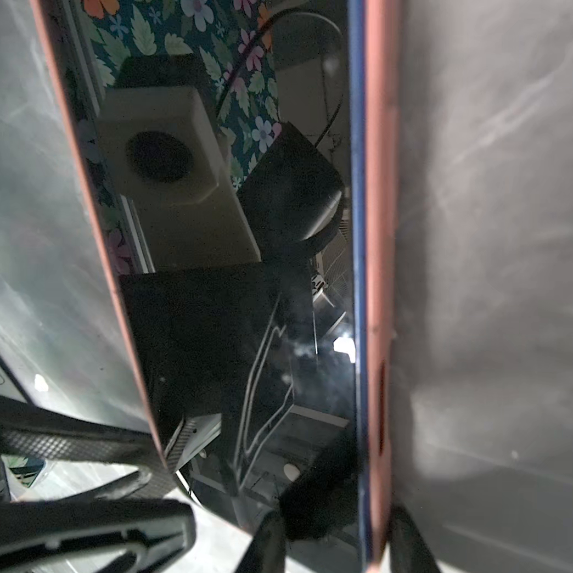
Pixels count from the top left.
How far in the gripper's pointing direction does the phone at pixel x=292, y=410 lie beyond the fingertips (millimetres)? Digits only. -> 9
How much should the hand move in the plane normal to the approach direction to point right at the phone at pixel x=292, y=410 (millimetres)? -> left 8, up 29
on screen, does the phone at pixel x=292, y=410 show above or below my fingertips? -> above
